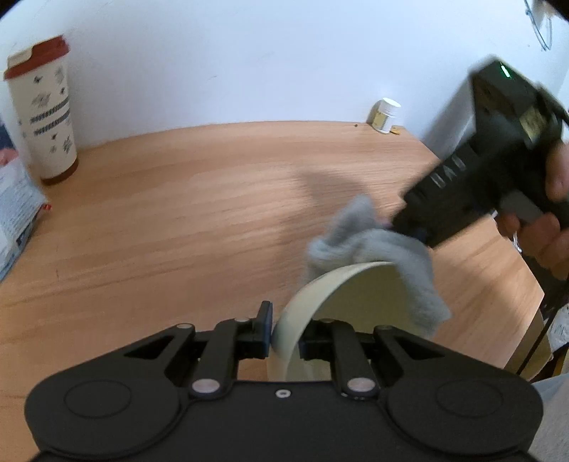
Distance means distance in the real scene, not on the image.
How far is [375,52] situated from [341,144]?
187mm

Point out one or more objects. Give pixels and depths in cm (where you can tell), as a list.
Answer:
- cloth (373, 256)
- small jar (385, 116): 43.2 cm
- cup (42, 110)
- bowl (355, 295)
- tabletop (177, 220): 24.7 cm

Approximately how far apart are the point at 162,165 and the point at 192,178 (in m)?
0.05

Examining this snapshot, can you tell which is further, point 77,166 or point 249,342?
point 77,166

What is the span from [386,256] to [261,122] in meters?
0.34

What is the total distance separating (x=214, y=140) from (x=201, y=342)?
0.32 m

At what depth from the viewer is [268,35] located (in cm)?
27.5

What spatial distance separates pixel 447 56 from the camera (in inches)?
14.63

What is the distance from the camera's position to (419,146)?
479mm

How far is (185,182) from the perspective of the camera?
280 mm

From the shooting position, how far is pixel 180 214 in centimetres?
25.2

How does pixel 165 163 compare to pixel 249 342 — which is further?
pixel 165 163

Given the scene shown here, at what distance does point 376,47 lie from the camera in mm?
333

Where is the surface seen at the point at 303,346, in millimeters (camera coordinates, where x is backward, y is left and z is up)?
(-96, -7, -39)

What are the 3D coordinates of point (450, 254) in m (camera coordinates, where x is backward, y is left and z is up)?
(-0.300, -0.219, -0.013)

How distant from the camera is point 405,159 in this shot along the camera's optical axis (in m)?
0.42

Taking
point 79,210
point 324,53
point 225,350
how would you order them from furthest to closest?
1. point 324,53
2. point 79,210
3. point 225,350

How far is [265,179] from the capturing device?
1.012 ft
